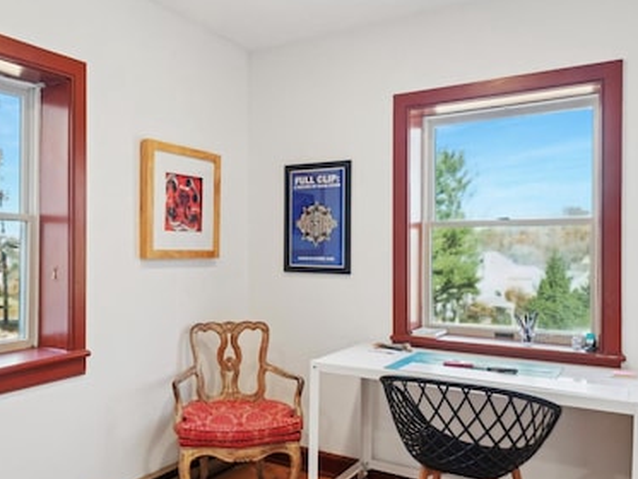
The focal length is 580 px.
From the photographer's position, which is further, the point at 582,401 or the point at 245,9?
the point at 245,9

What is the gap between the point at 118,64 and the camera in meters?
2.74

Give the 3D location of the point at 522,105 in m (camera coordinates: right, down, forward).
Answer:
(1.01, -0.67, 3.13)

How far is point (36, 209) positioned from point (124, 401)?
3.31ft

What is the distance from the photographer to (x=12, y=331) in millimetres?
2466

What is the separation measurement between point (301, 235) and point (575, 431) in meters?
1.71

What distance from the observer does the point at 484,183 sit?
3.23 m

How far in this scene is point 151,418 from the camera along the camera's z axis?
2.90 m

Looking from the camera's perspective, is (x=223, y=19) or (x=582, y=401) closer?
(x=582, y=401)

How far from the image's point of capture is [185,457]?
2.67 m

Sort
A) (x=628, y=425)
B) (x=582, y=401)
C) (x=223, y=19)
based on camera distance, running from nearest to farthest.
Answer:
1. (x=582, y=401)
2. (x=628, y=425)
3. (x=223, y=19)

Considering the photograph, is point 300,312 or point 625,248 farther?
point 300,312

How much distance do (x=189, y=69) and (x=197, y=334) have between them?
1.49m

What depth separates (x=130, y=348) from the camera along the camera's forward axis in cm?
278

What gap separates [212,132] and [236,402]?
1.55 meters

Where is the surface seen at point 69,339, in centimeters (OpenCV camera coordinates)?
(-111, 44, 245)

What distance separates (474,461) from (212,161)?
207cm

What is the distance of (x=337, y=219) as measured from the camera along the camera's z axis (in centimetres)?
339

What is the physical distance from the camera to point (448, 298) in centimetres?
331

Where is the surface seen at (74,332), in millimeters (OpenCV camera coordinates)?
(-1087, 414, 2456)

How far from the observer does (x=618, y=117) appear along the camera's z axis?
2761 millimetres

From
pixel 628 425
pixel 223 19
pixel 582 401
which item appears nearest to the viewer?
pixel 582 401

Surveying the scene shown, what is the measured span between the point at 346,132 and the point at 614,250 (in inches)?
57.9
